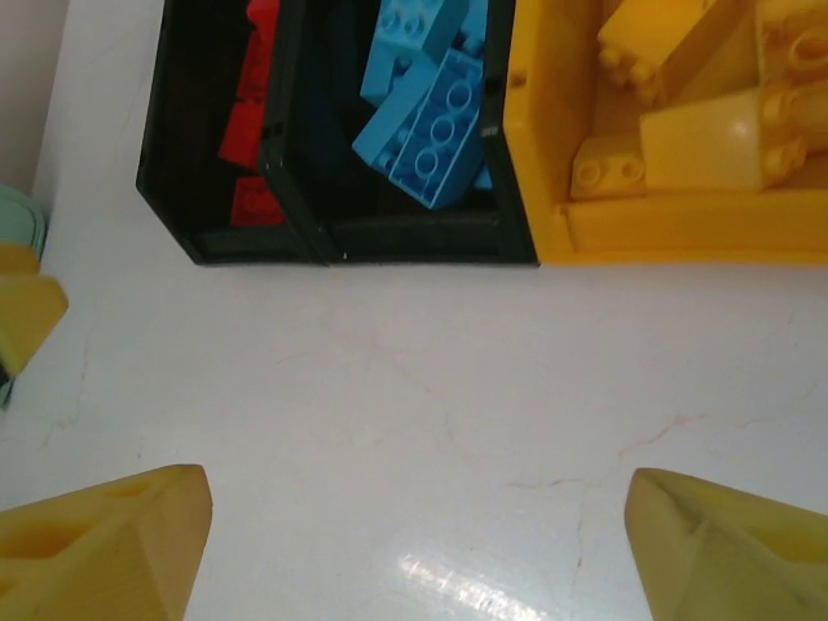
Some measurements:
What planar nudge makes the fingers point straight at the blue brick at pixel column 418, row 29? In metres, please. 0.000 to the left, 0.084 up
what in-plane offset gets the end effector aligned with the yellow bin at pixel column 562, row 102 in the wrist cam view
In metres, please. 0.056 to the right, 0.056 up
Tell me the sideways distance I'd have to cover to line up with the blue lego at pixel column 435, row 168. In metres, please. 0.008 to the right
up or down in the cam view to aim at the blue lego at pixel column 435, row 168 up
